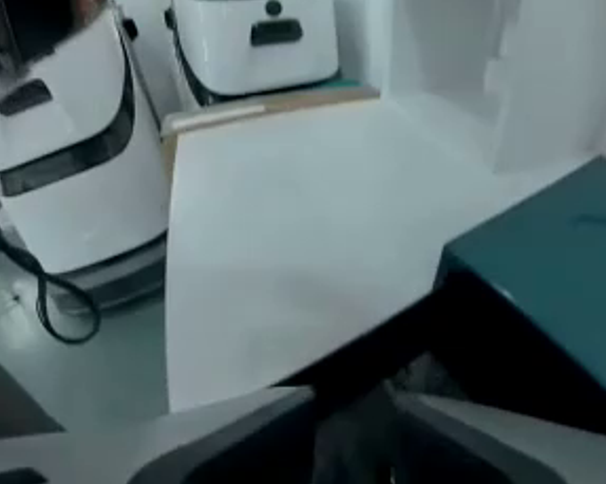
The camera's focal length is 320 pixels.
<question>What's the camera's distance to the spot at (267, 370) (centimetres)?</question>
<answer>19.3</answer>
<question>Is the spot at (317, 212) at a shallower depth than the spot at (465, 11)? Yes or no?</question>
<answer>Yes.</answer>
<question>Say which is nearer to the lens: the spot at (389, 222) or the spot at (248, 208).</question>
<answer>spot at (389, 222)</answer>
